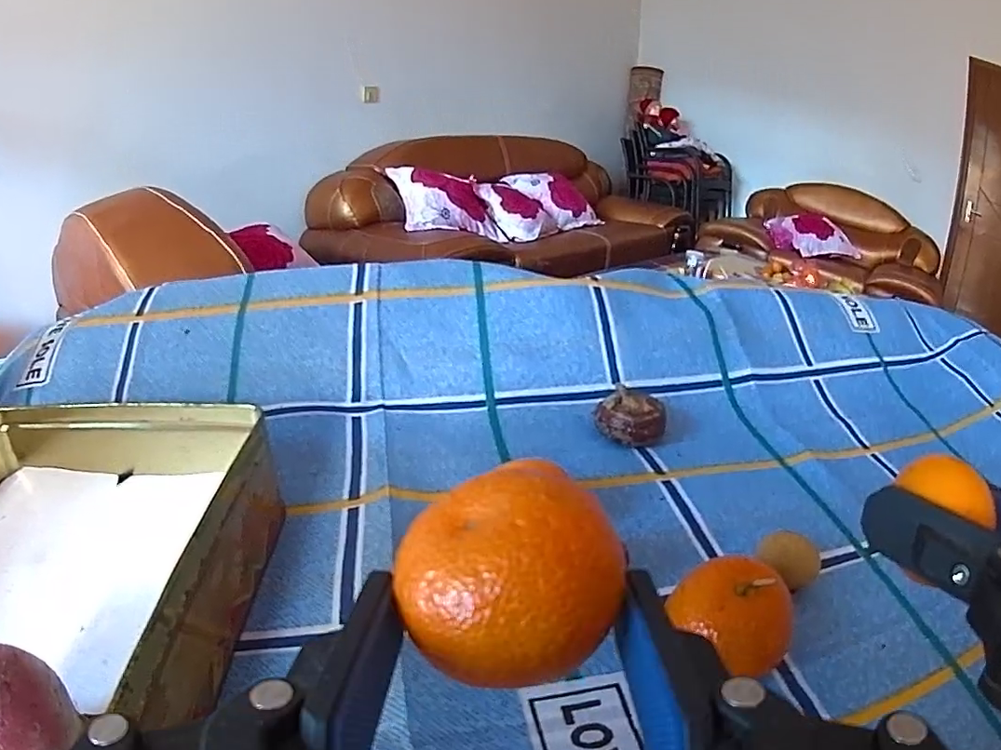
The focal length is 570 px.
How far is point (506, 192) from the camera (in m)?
2.542
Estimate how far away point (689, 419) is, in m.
0.333
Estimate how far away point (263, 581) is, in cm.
21.4
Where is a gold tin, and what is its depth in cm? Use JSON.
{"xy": [169, 685], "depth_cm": 13.2}
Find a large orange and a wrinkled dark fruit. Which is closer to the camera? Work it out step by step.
Large orange: pixel (940, 479), depth ≈ 12.2 cm
Wrinkled dark fruit: pixel (629, 416), depth ≈ 30.2 cm
Comparison: 12.2 < 30.2
Answer: large orange
